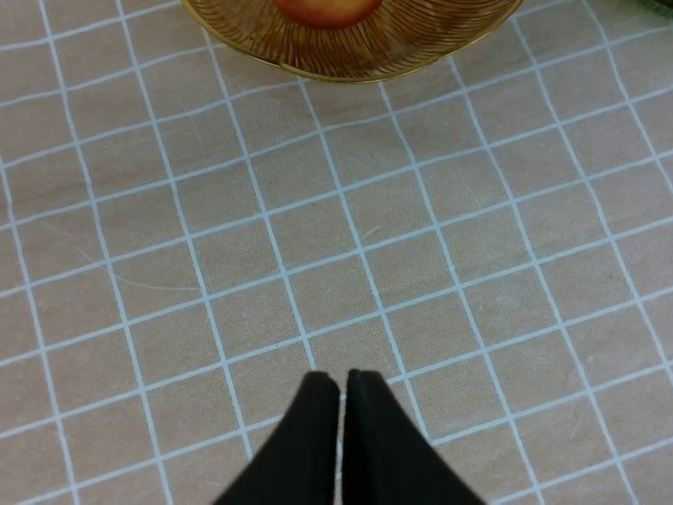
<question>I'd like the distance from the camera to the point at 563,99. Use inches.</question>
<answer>Approx. 15.8 inches.</answer>
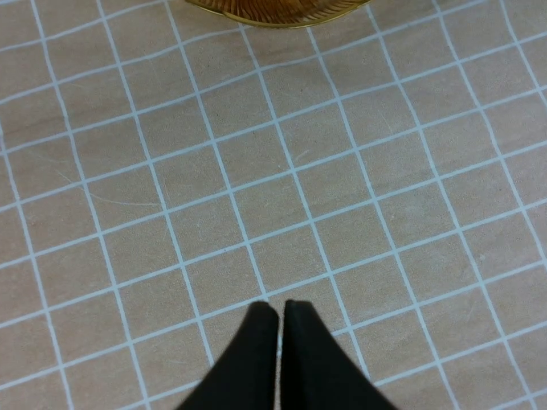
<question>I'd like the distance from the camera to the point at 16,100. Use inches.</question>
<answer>Approx. 14.7 inches.</answer>
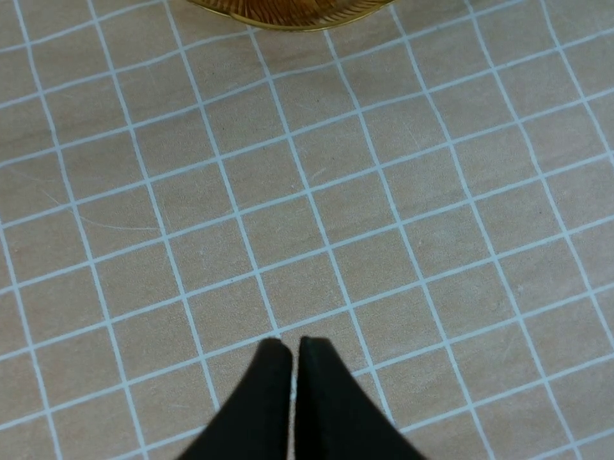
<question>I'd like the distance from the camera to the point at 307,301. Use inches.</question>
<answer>Approx. 13.9 inches.</answer>
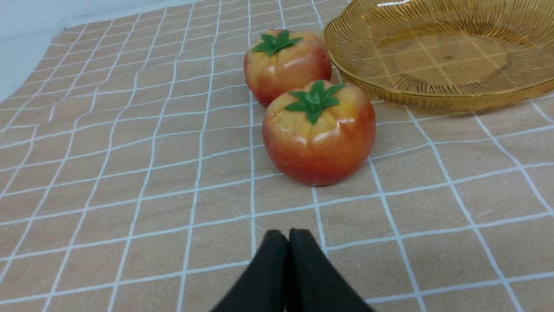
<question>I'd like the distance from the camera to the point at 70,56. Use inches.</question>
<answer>Approx. 23.2 inches.</answer>
